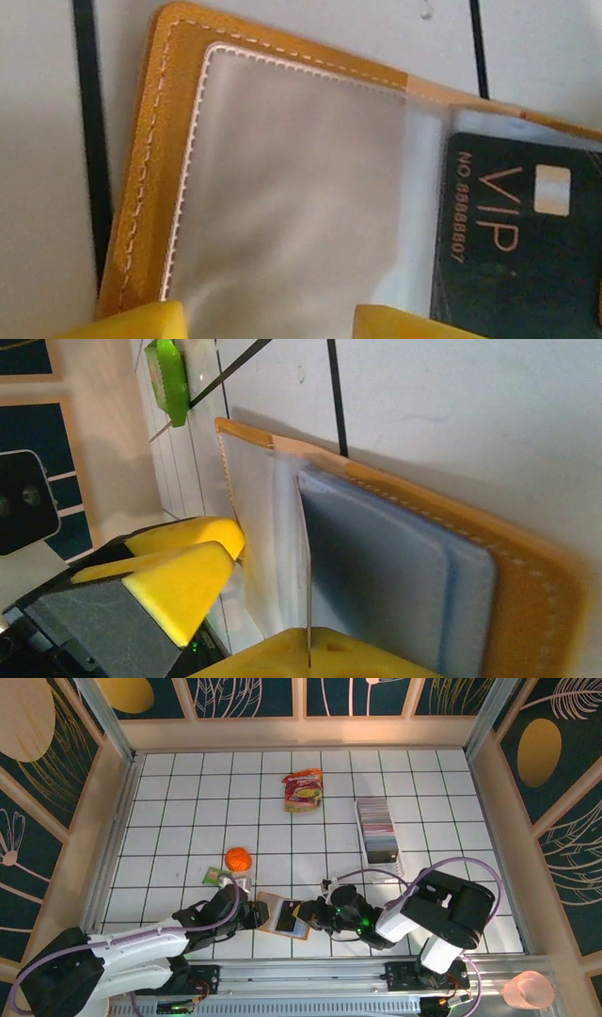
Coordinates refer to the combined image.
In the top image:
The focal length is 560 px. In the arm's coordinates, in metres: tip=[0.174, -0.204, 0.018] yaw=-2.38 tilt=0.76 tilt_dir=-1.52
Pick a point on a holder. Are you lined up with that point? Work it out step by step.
Holder: pixel (146, 195)
Where the gripper would land, going straight down: (233, 316)
Gap right in the picture ≈ -0.018 m
Gap up in the picture ≈ 0.022 m
Picture right, in the arm's axes = (cos(yaw), sin(yaw)) = (cos(-2.38), sin(-2.38)) = (-0.724, -0.690)
Picture up, in the arm's axes = (-sin(yaw), cos(yaw)) = (0.690, -0.724)
Move = gap right * picture right + gap up * picture up = -0.018 * (-0.724, -0.690) + 0.022 * (0.690, -0.724) = (0.028, -0.004) m
New position = tip + move = (0.174, -0.204) + (0.028, -0.004) = (0.202, -0.208) m
Distance to move = sqrt(0.028^2 + (-0.004)^2) = 0.028 m
Lined up (within 0.02 m)? 0.028 >= 0.02, so no
